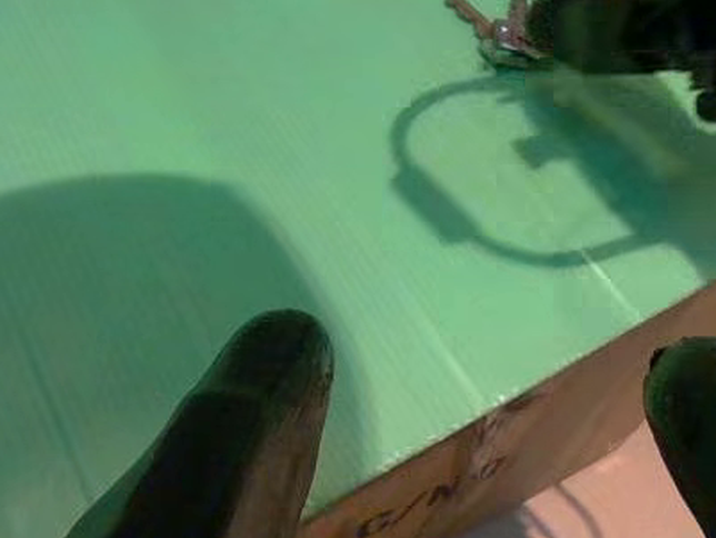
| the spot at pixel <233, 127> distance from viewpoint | 241 millimetres |
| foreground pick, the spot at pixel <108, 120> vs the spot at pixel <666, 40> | The spot at pixel <666, 40> |
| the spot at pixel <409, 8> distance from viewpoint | 275 millimetres |
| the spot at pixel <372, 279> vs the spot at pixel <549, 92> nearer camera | The spot at pixel <372, 279> |
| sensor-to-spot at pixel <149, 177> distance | 230 millimetres |
